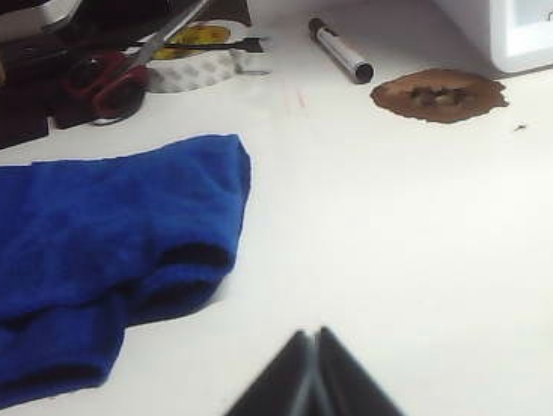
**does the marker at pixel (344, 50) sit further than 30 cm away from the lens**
yes

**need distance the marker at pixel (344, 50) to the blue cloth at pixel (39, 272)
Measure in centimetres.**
roughly 33.1 cm

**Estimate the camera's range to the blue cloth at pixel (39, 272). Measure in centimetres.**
The blue cloth at pixel (39, 272) sits about 38.5 cm away.

